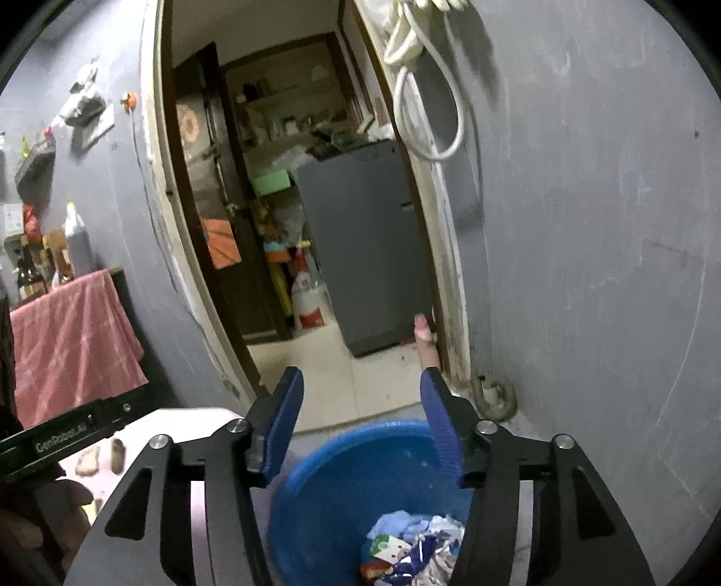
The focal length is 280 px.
- Depth order question: does the blue bin located at (343, 454) come after the surface at (173, 268) going away from the camera?
- No.
- depth of the surface at (538, 199)
- Approx. 42.6 centimetres.
- Compare the depth of the surface at (330, 144) and the surface at (274, 336); which is closer to the camera?
- The surface at (330, 144).
- What's the depth of the surface at (418, 130) in this frame?
- Approx. 61.1 centimetres.
- Depth estimate for the surface at (493, 157), please.
- Approx. 51.9 centimetres.
